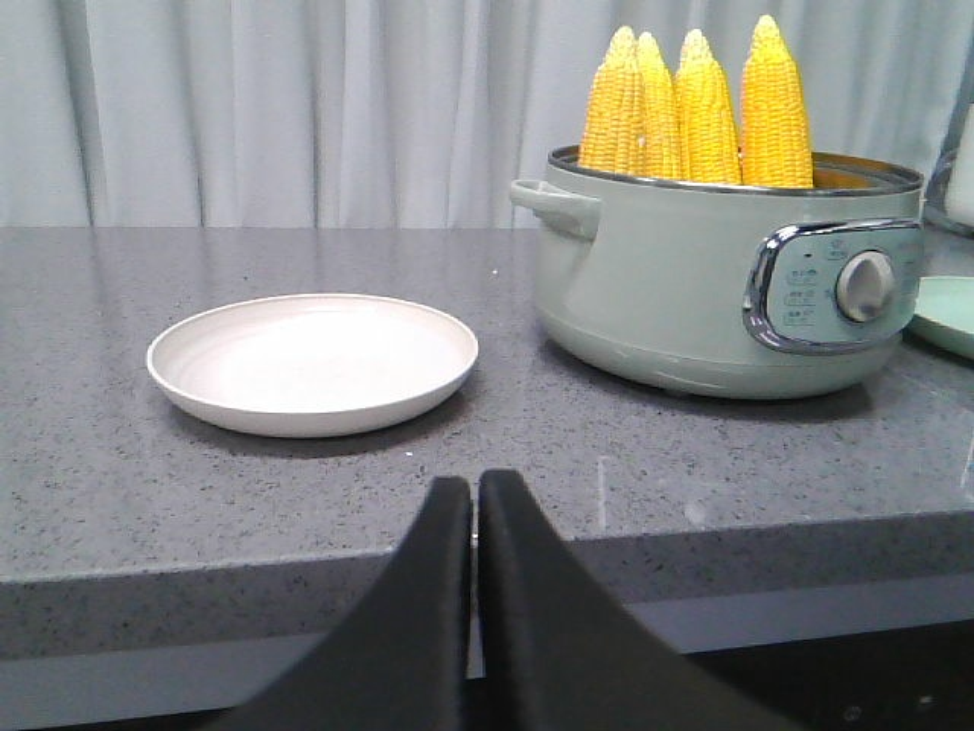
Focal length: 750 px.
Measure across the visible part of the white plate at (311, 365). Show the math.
Actual size ≈ 18.6 cm
Opposite edges: (148, 365), (471, 365)
Size in the image = 471 − 148 = 323 px
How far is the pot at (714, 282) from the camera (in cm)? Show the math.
Actual size ≈ 12.2 cm
Opposite edges: (711, 394), (717, 184)
Size in the image = √((717 − 711)² + (394 − 184)²) = 210 px
Distance = focal length × actual size / size in the image = 750 × 12.2 / 210 = 43.6 cm
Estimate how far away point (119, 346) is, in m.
0.530
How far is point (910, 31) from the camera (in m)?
0.950
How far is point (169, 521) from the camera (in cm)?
33.7
